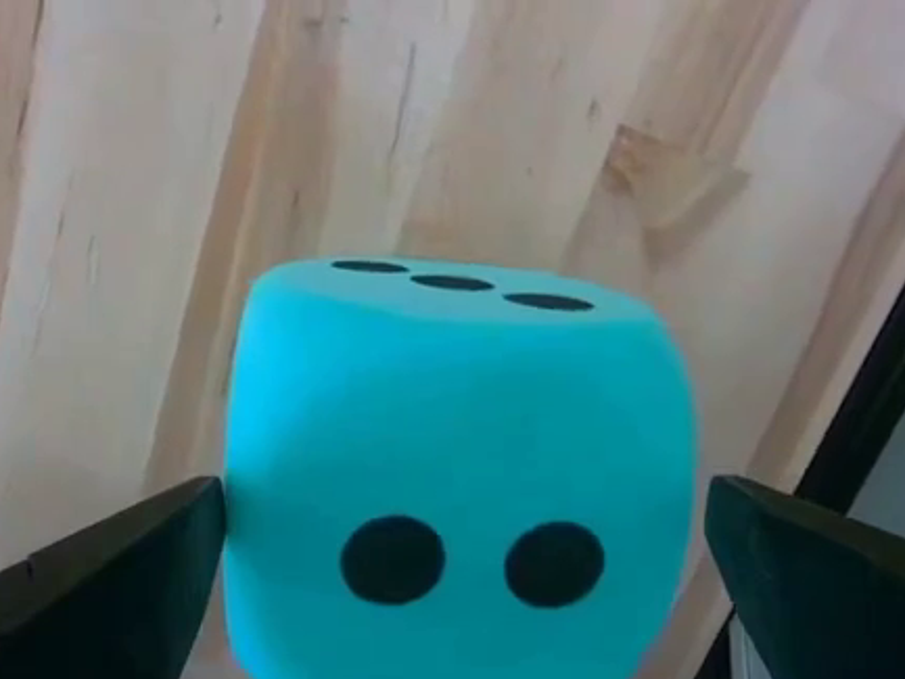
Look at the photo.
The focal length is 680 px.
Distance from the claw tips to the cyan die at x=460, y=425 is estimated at 0.015 metres.
